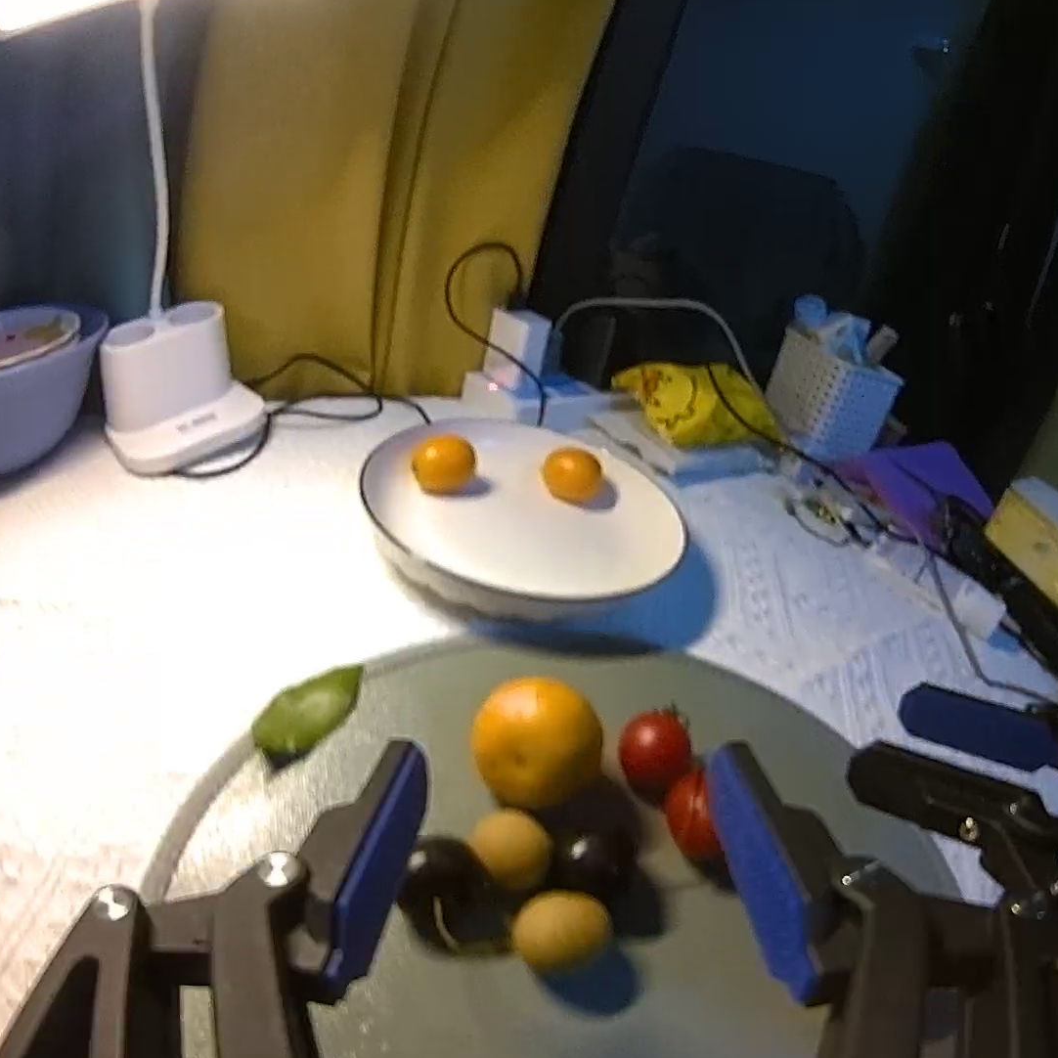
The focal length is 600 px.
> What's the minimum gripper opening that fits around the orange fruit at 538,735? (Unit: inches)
1.6in.
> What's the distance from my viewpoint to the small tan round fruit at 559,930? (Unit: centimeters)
14.7cm.
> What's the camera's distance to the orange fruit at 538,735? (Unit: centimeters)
18.0cm.
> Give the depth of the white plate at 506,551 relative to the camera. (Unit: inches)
12.2in.
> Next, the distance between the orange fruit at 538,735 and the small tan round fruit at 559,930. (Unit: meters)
0.060m.
